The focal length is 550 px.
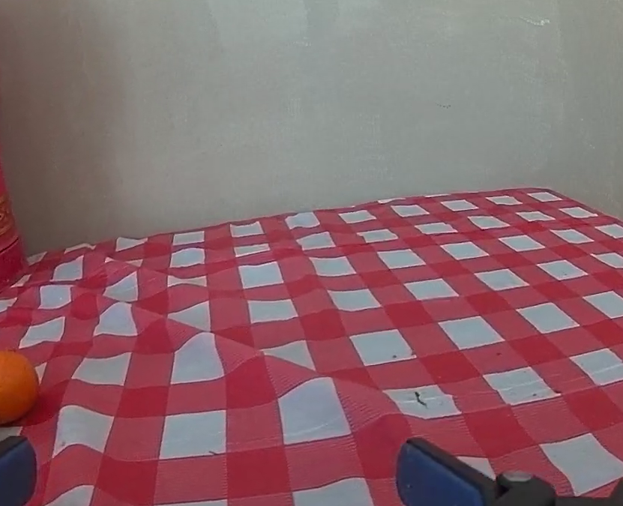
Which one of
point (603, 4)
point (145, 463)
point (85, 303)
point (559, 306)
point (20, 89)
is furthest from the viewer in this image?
point (603, 4)

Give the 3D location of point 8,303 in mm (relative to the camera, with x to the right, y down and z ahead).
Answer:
(-243, 37, 404)

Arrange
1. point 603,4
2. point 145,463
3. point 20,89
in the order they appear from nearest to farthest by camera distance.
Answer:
point 145,463 < point 20,89 < point 603,4

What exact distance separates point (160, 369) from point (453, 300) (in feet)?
0.639

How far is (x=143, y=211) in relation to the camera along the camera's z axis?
1.868ft

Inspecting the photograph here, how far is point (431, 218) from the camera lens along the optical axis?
535 mm

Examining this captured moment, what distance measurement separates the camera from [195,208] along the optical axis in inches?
22.86

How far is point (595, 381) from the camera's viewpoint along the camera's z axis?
26.1cm

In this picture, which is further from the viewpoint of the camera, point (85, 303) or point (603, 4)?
point (603, 4)

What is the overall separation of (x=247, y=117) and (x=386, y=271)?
0.244m

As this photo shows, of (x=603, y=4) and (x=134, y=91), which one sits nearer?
(x=134, y=91)

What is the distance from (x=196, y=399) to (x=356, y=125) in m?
0.397

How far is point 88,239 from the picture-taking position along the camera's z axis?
56.3 cm

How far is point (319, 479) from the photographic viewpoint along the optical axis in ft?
0.702

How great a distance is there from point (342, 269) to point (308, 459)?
0.216 m

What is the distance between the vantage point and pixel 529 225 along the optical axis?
504 millimetres

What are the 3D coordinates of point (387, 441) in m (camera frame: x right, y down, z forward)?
(0.034, 0.079, 0.228)

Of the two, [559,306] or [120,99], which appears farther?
[120,99]

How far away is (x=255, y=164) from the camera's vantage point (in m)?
0.581

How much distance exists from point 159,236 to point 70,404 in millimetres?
296

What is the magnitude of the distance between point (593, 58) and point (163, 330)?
24.51 inches

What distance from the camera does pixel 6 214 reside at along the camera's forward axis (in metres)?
0.454

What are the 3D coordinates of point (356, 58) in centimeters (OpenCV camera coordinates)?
(5.3, -20.7, 57.0)
